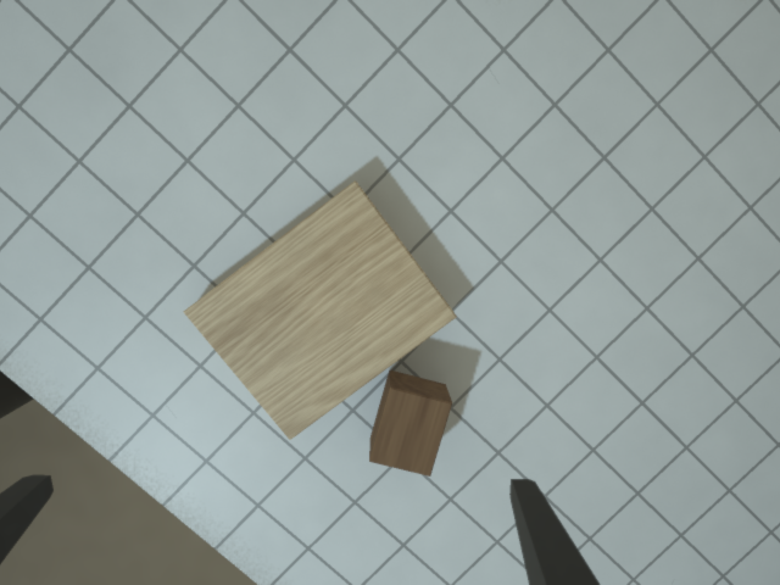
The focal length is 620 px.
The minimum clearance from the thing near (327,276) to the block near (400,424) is 0.6 centimetres.
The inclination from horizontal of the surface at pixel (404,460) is 0 degrees.
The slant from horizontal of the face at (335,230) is 0 degrees.
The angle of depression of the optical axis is 81 degrees.
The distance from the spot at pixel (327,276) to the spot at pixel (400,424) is 9.2 centimetres.
